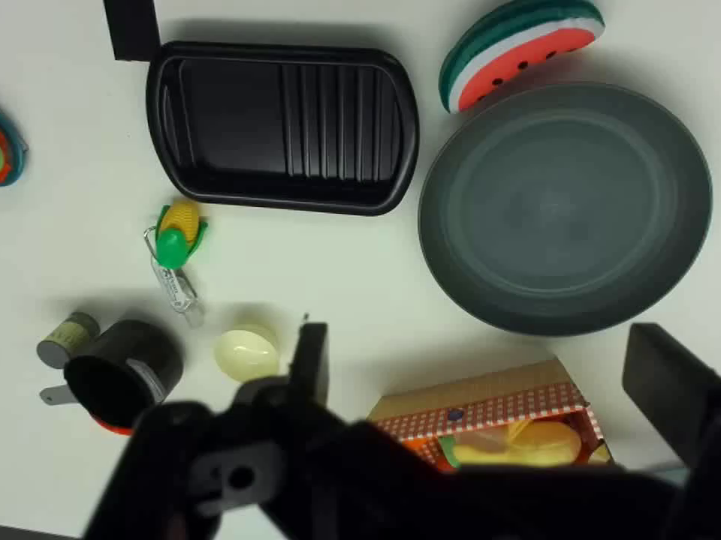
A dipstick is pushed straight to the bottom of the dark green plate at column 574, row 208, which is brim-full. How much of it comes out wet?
2.8 cm.
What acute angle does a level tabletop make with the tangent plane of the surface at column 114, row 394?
26°.
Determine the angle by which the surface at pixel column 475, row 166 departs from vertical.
73°.
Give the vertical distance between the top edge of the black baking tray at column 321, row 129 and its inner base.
2.7 cm.
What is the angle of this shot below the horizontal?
58°.
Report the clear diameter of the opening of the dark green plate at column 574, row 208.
23.3 cm.
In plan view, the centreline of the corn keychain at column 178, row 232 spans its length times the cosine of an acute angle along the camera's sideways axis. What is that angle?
80°.
